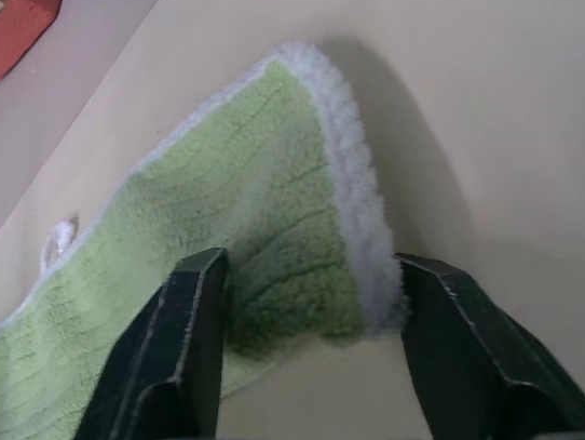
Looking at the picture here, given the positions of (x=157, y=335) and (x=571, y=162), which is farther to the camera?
(x=571, y=162)

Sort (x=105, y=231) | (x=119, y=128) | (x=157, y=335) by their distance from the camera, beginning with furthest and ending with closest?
1. (x=119, y=128)
2. (x=105, y=231)
3. (x=157, y=335)

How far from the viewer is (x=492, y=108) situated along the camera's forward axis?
0.100m

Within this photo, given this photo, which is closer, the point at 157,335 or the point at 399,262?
the point at 157,335

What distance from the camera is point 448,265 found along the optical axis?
0.294 ft

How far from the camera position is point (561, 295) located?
8.3 centimetres

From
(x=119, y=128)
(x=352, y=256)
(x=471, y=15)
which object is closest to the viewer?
(x=352, y=256)

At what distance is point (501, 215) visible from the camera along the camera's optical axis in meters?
0.093

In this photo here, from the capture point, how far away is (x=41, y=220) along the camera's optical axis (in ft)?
0.921

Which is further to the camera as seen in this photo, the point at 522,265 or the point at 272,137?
the point at 272,137

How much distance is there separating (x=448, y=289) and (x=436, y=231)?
0.021 m

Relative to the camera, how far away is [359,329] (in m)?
0.082

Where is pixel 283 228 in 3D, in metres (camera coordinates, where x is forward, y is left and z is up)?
(0.092, 0.002, -0.002)

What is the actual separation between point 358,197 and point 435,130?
0.098 ft

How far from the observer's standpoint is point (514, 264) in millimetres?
89

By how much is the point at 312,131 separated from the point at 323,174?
0.53 inches

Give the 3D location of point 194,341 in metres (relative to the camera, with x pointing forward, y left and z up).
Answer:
(0.065, 0.015, -0.018)

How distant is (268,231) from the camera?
9.5 centimetres

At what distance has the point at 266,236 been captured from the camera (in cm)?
9.6

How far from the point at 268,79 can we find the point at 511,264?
0.079 metres

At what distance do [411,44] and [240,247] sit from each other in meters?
0.070

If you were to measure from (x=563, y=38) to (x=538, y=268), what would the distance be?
0.052 m

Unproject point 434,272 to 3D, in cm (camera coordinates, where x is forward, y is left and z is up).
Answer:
(8.1, -2.6, -1.0)
